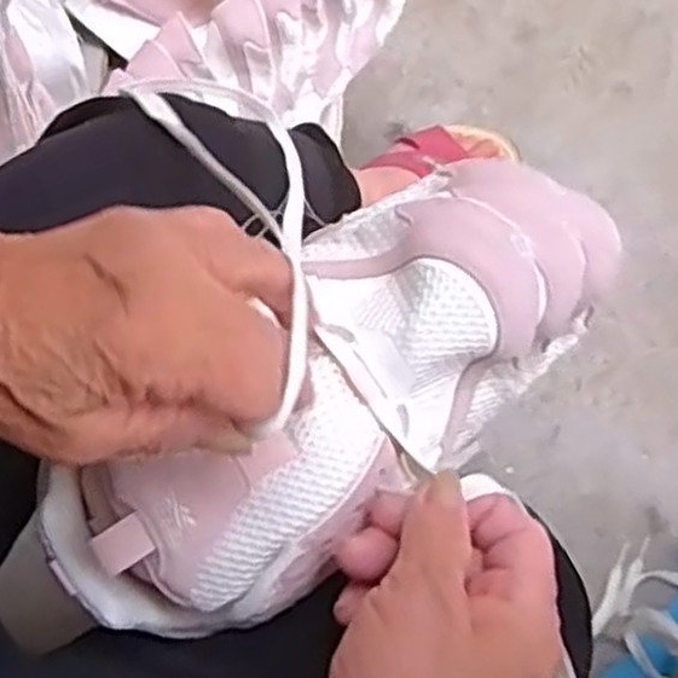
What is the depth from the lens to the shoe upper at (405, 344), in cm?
37.5
